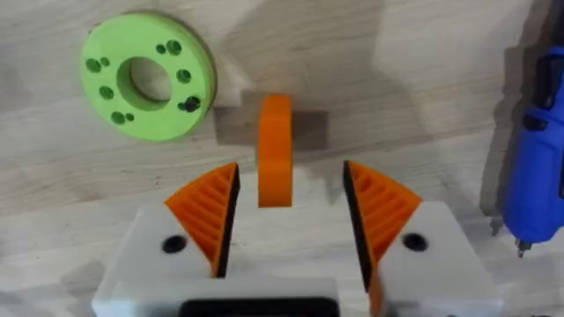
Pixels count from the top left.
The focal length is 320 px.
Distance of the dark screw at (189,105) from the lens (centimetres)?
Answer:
It's about 22.1 cm away.
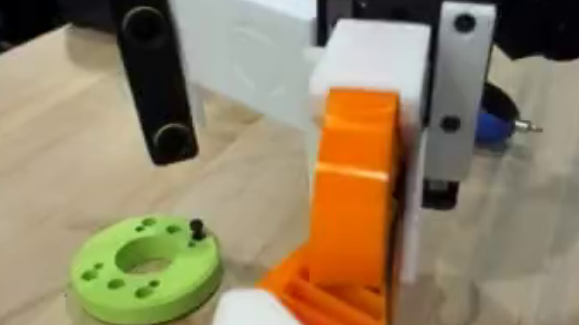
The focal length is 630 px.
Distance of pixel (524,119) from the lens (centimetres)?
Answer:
It's about 59.1 cm away.
